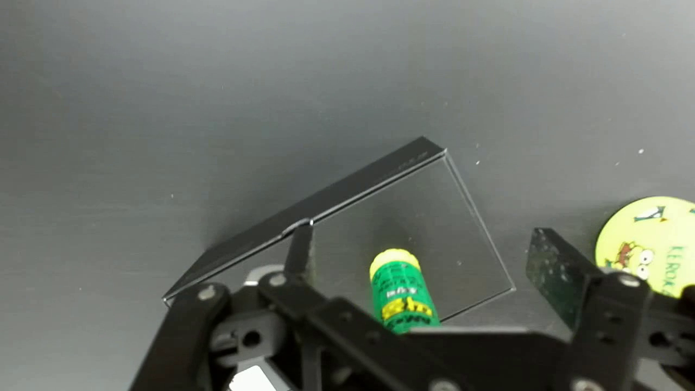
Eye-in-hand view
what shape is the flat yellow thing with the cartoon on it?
It's round, like a disc.

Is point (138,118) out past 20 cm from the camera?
yep

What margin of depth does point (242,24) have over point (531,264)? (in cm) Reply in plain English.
Taking point (531,264) as the reference, point (242,24) is farther away by 12.4 cm.

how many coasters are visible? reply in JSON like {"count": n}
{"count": 1}

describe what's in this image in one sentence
A robot gripper is over a dark surface with a green and yellow glue stick between its fingers, a dark rectangular case-like object behind it, and a round yellow coaster with cartoon art on the right.

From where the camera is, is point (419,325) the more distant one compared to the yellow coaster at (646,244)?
nope

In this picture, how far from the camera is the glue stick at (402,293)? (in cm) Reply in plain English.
The distance between the lens and the glue stick at (402,293) is 20.0 cm.

